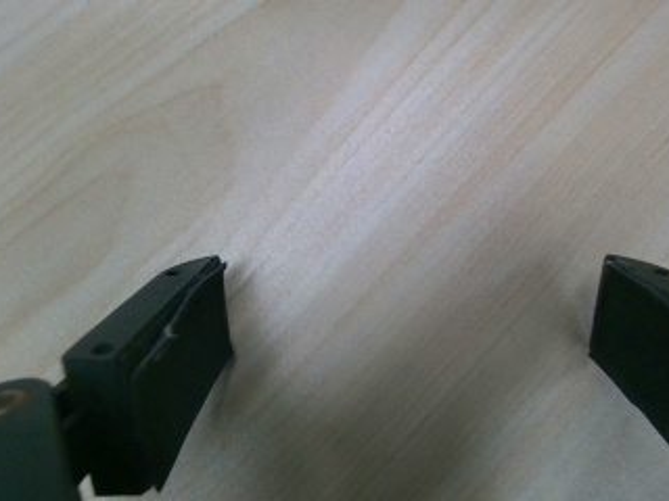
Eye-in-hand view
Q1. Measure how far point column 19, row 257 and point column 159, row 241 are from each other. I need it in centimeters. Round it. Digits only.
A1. 3

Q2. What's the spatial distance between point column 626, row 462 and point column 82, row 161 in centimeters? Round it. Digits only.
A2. 14

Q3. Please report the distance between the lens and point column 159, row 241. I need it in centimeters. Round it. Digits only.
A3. 11

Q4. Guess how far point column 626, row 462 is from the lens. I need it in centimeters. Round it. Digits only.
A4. 10

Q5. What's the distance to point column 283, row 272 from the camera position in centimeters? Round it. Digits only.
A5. 10

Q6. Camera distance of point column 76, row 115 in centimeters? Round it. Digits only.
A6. 11

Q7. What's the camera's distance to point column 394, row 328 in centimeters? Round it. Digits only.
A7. 10

